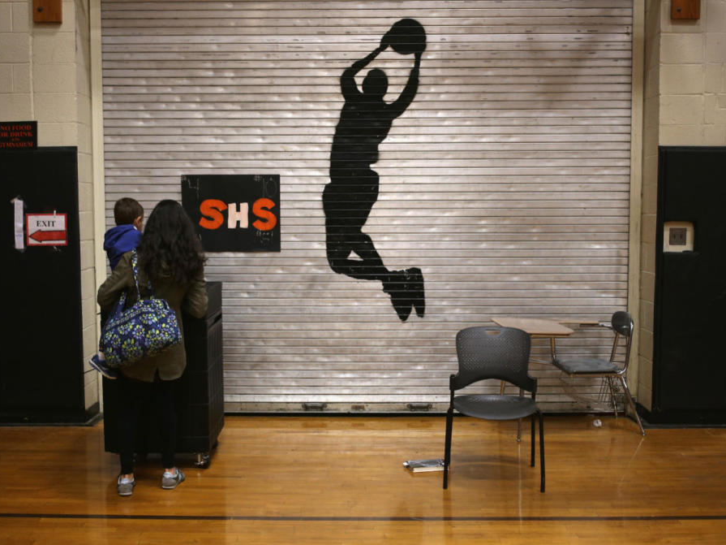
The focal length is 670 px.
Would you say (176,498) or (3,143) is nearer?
(176,498)

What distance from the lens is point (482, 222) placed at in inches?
222

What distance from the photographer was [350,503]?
13.0 ft

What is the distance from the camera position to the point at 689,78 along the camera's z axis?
17.3 ft

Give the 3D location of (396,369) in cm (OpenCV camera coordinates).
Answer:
(28, 82, 570)

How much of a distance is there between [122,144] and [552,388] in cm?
416

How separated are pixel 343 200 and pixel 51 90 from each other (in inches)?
97.1

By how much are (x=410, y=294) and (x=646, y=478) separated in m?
2.25

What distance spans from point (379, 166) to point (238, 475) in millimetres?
2709

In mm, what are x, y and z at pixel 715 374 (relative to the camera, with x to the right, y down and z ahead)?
(2778, 800, 5309)

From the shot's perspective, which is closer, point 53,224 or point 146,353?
point 146,353

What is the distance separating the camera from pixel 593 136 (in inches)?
220

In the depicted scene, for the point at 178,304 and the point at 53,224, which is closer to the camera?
the point at 178,304

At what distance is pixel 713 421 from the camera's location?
5.39 meters

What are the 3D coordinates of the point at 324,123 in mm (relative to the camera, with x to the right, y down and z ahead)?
(-324, -1236, 5572)

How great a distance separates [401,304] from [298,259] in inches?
37.6

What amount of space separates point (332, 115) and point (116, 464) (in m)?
3.15

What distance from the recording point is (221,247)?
5.62 m

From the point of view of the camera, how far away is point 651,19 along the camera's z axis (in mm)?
5375

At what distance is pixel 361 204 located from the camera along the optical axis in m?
5.62

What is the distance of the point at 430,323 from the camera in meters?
5.67
